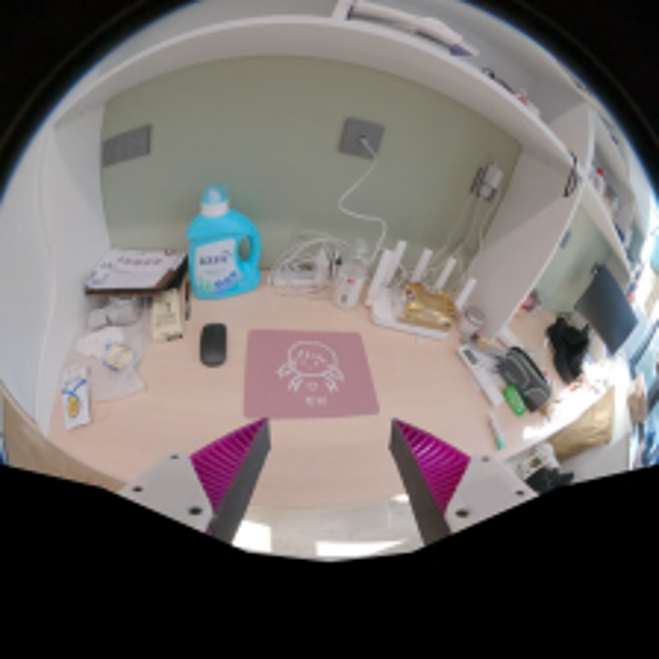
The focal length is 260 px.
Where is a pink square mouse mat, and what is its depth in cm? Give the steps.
Pixel: (307, 372)
Opposite edges: (245, 375), (369, 375)
Size in pixels = 369 − 245 = 124 px
Real size ≈ 25.6 cm
Distance = focal length × real size / size in pixels = 260 × 25.6 / 124 = 53.7 cm
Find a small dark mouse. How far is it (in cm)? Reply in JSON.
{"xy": [210, 342], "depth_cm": 48.8}
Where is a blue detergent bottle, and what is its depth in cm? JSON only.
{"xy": [219, 251], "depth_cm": 51.2}
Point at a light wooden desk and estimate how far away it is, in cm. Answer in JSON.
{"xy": [177, 398], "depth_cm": 41.4}
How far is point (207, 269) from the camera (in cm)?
52.9
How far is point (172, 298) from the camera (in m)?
0.534
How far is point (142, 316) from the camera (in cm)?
51.0
